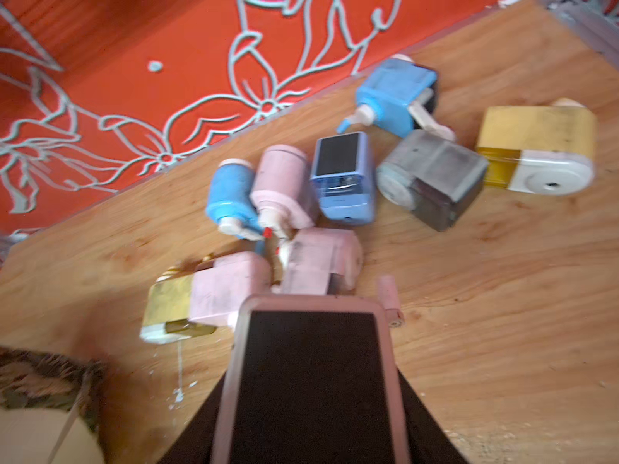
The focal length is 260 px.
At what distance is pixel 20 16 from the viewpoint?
33.1 cm

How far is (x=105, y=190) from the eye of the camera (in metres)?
0.553

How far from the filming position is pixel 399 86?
286 millimetres

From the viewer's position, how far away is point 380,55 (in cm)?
44.7

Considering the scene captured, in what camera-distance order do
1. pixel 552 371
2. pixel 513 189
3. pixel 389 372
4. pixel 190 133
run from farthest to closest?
1. pixel 190 133
2. pixel 513 189
3. pixel 552 371
4. pixel 389 372

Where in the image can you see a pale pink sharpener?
(310, 360)

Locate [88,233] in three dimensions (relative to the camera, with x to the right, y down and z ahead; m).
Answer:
(-0.456, 0.002, 0.542)

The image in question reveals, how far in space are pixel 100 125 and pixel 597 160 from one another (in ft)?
2.210

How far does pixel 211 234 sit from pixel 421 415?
37.7 centimetres

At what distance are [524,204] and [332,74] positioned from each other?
1.151 ft

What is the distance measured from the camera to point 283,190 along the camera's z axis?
266mm

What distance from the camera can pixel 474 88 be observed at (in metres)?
0.316

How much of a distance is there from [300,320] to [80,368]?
425 mm

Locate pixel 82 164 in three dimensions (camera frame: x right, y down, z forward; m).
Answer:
(-0.432, -0.120, 0.499)

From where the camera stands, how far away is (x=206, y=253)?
38.6 centimetres

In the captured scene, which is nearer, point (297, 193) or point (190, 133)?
point (297, 193)

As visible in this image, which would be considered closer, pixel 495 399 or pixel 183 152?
pixel 495 399

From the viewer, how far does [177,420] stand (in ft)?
0.981
